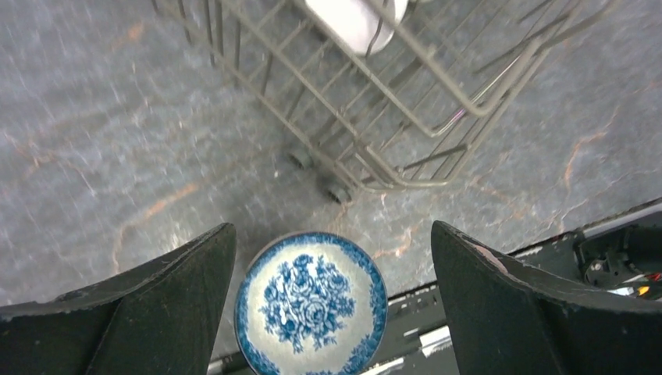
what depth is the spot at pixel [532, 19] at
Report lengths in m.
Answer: Somewhere near 0.491 metres.
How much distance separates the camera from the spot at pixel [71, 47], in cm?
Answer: Estimated at 31.9 centimetres.
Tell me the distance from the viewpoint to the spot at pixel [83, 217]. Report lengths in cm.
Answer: It's about 30.4 centimetres away.
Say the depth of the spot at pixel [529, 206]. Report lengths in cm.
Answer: It's 44.3 centimetres away.
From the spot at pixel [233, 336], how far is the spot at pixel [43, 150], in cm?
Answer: About 24.4 centimetres apart.
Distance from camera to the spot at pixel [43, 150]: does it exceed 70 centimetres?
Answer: Nope.
